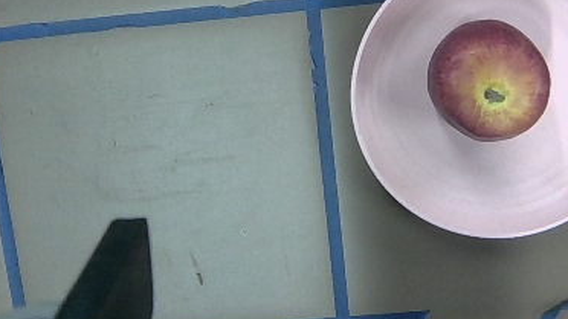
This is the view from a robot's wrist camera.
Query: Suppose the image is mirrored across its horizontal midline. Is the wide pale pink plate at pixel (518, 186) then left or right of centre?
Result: Right
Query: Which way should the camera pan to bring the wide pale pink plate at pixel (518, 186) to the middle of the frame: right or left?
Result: Right
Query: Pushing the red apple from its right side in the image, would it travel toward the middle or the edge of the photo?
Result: The middle
